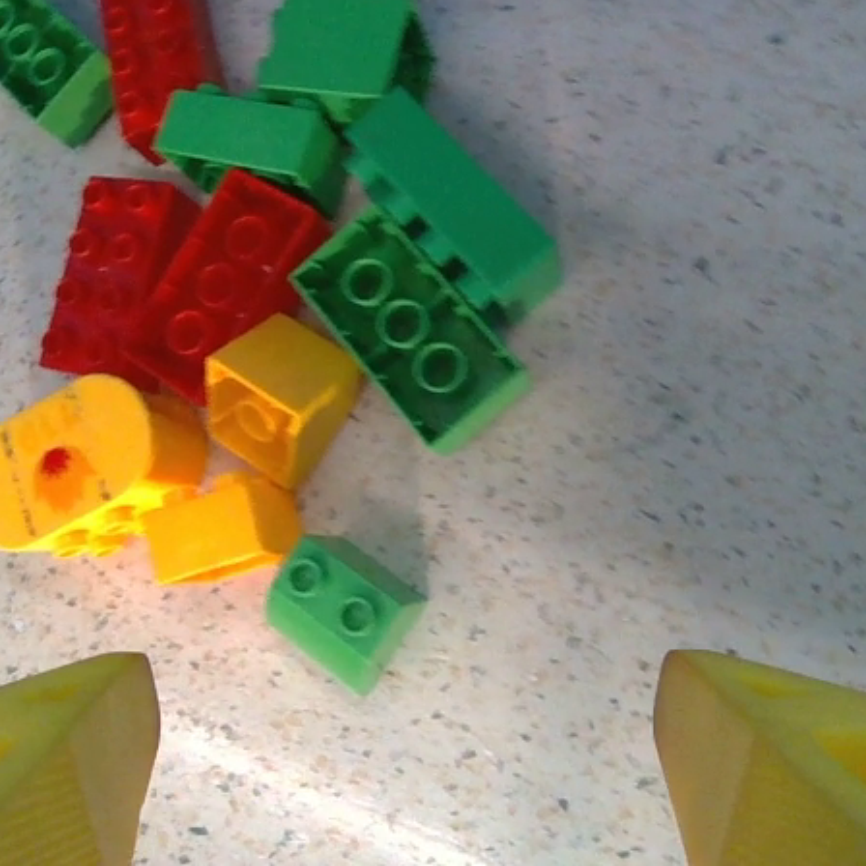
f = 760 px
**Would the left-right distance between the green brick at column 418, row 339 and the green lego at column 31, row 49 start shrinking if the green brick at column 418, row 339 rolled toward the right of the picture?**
no

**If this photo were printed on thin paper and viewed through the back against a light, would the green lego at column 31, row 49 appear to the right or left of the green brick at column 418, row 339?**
right

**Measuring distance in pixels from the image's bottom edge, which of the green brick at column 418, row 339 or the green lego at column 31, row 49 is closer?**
the green brick

